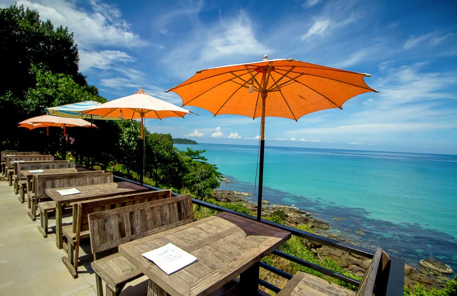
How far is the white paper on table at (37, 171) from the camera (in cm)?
508.2
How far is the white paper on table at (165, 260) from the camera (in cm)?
139.9
